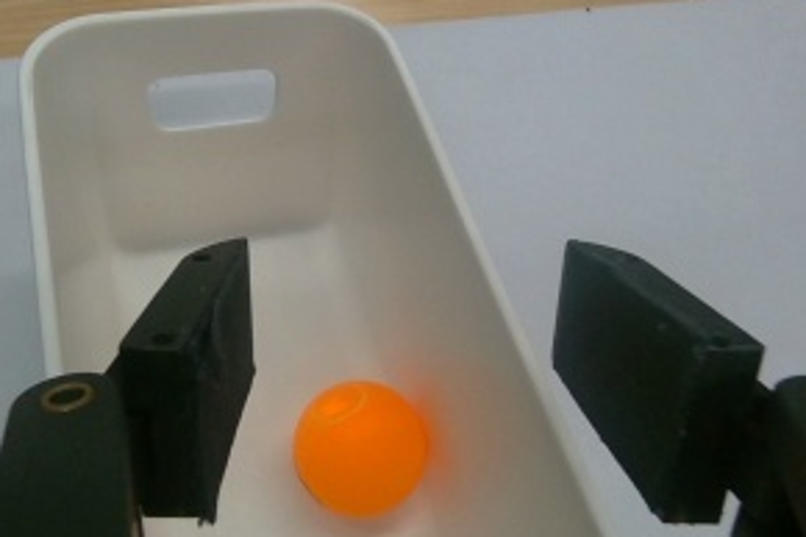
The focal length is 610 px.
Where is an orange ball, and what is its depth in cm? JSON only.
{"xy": [362, 449], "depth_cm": 18.8}
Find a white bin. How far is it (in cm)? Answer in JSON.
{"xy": [90, 123], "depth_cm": 18.5}
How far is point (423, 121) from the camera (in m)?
0.16
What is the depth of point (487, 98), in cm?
31.5
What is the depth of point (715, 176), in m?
0.31
